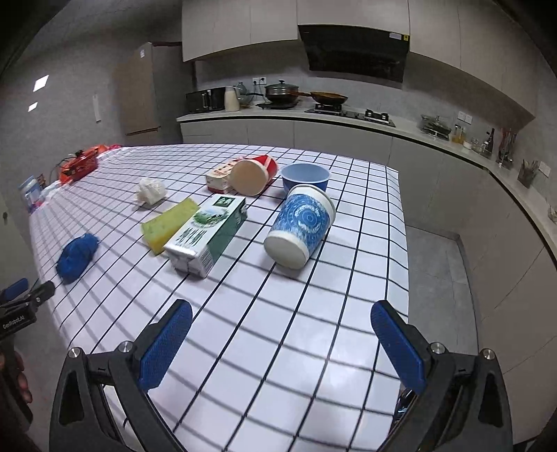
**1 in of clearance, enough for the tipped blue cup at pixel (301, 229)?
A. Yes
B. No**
B. No

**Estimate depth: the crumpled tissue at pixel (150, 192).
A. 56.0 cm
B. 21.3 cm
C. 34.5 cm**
C. 34.5 cm

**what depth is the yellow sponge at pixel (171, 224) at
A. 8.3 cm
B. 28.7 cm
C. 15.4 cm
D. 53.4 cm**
B. 28.7 cm

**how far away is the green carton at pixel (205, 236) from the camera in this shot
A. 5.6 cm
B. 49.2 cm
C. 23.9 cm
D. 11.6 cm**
C. 23.9 cm

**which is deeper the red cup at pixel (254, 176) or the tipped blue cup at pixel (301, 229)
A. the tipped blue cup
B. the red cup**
B. the red cup

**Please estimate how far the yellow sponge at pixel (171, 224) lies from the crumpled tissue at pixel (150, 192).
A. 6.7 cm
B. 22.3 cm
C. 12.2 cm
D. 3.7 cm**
C. 12.2 cm

